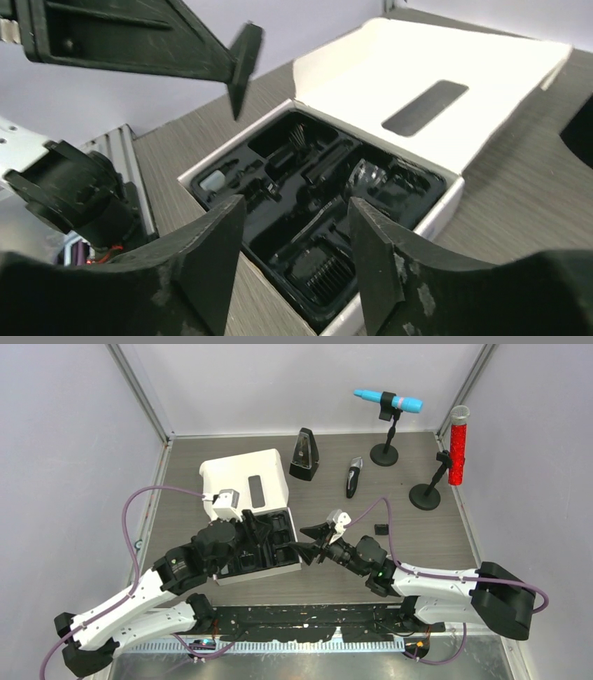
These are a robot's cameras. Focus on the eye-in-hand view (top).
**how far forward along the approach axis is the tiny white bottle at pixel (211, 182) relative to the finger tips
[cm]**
Approx. 15 cm

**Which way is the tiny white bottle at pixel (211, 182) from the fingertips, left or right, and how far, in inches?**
Left 4 in

